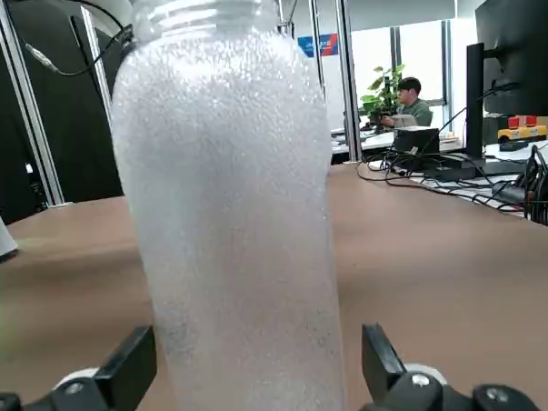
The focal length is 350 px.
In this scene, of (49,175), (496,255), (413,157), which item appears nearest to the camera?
(496,255)

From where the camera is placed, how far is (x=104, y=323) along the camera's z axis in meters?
0.401

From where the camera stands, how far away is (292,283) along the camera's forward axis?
0.130 meters

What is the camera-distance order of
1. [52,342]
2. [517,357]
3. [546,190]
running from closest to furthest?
[517,357], [52,342], [546,190]

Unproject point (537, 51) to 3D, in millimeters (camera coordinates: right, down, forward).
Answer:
(545, -319, 713)

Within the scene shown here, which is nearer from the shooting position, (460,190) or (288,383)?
(288,383)

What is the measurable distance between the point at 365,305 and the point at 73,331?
0.322 m

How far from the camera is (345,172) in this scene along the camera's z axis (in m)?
1.186

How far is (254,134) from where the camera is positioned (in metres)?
0.115

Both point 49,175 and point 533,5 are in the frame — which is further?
point 49,175

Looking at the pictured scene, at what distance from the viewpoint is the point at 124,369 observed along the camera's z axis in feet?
0.370

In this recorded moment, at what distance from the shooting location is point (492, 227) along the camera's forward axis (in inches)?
20.33

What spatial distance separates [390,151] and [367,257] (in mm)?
795

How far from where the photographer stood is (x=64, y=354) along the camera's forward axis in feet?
1.150

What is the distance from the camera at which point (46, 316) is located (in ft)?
1.436

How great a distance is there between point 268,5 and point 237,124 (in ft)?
0.147

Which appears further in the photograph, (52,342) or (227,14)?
(52,342)

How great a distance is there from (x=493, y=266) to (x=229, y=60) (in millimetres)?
411

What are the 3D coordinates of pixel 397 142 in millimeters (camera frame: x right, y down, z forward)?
(399, -204, 1127)

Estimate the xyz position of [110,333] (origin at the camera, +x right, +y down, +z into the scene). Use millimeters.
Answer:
(-175, 137, 377)

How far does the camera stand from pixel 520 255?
417 mm

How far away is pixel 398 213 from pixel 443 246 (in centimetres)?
18.6

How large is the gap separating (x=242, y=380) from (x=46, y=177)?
1.528m
